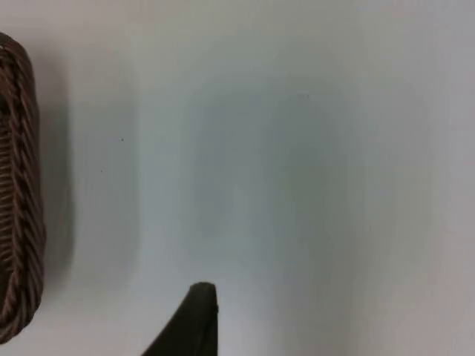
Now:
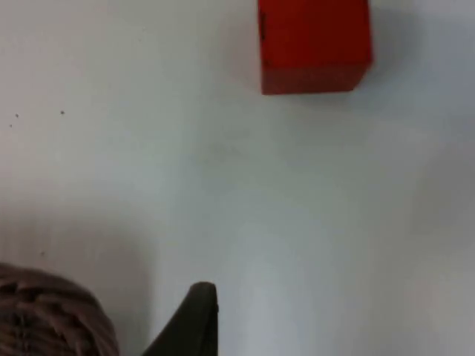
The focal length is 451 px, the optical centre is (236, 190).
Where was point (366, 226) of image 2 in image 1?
[205, 18]
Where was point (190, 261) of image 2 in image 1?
[88, 63]
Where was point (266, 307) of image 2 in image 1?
[145, 83]
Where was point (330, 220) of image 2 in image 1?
[181, 19]
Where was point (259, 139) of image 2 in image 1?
out of view
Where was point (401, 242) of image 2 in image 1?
[229, 23]
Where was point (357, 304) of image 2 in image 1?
[207, 68]
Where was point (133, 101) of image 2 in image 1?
out of view
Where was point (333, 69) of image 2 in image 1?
out of view
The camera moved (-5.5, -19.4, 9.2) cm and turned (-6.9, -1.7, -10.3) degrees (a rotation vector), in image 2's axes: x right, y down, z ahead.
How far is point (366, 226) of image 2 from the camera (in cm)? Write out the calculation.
Same point in image 1: (205, 18)
Lens distortion: small
With the camera's turn undone = (205, 18) rotated by (6.9, 1.7, 10.3) degrees = (255, -49)
Disparity in y = -49 - 226 = -275 px
Pixels from centre = -49 - 190 = -239 px
Depth = (focal length · move down - pixels from centre · move ahead) / disparity = (451 · (-19.4) - (-239) · 9.2) / (-275) = (-8749.4 - (-2198.8)) / (-275) = -6550.6 / (-275) = 23.8 cm
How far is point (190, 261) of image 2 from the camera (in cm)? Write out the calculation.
Same point in image 1: (88, 63)
Lens distortion: small
With the camera's turn undone = (88, 63) rotated by (6.9, 1.7, 10.3) degrees = (127, -21)
Disparity in y = -21 - 261 = -282 px
Pixels from centre = -21 - 190 = -211 px
Depth = (focal length · move down - pixels from centre · move ahead) / disparity = (451 · (-19.4) - (-211) · 9.2) / (-282) = (-8749.4 - (-1941.2)) / (-282) = -6808.2 / (-282) = 24.1 cm
